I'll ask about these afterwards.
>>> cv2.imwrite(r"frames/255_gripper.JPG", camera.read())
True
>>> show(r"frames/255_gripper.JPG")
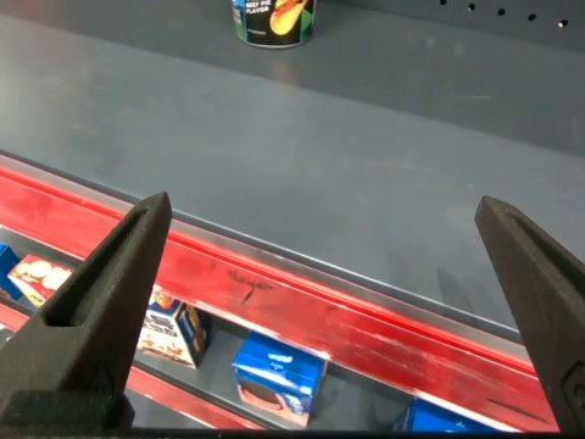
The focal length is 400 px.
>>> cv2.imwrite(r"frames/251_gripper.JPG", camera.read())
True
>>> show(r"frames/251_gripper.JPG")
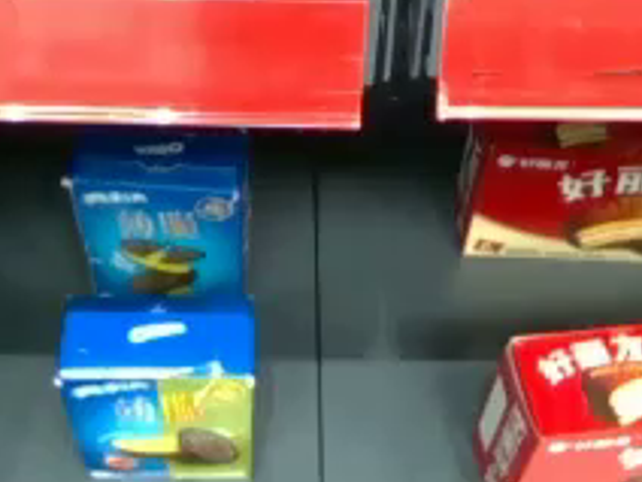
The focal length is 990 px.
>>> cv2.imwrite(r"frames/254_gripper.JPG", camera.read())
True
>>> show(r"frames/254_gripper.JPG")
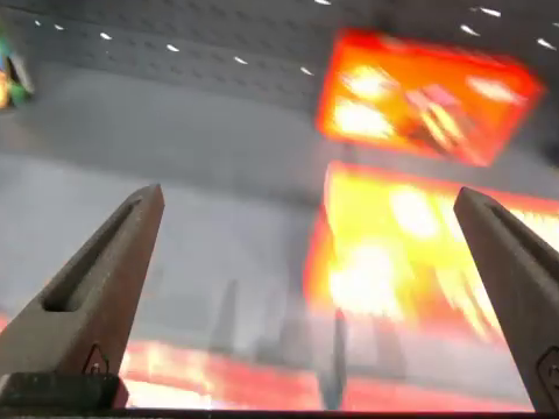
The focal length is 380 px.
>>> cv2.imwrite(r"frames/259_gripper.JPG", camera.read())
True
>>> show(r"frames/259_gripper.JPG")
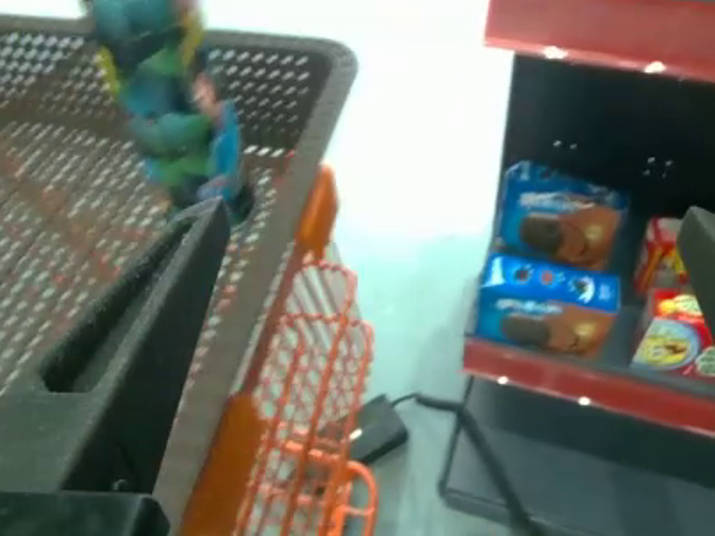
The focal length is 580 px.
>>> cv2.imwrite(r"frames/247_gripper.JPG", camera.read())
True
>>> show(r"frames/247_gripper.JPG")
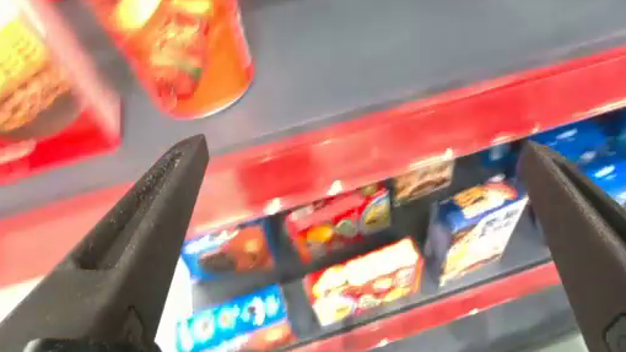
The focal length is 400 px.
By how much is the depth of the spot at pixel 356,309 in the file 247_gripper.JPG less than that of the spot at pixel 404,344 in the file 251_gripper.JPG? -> 11.6cm.
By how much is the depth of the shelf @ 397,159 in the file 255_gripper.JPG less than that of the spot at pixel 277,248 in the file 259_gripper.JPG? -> 4.2cm.
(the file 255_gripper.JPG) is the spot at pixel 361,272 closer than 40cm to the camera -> Yes.
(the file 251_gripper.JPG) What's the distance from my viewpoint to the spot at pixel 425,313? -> 65.9cm.
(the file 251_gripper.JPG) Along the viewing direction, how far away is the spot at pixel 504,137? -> 60.3cm.
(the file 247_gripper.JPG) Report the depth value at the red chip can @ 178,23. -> 20.2cm.
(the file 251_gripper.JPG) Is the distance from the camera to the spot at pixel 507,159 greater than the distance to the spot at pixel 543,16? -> Yes.
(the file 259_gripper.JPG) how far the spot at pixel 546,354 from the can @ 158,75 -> 47.0cm.
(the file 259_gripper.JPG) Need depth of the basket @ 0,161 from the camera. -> 45.0cm.
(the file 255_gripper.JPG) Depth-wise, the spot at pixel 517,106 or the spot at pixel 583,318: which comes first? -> The spot at pixel 583,318.
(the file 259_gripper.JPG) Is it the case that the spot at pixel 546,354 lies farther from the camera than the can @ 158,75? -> Yes.
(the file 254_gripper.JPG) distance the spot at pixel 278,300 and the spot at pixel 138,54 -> 34.1cm.
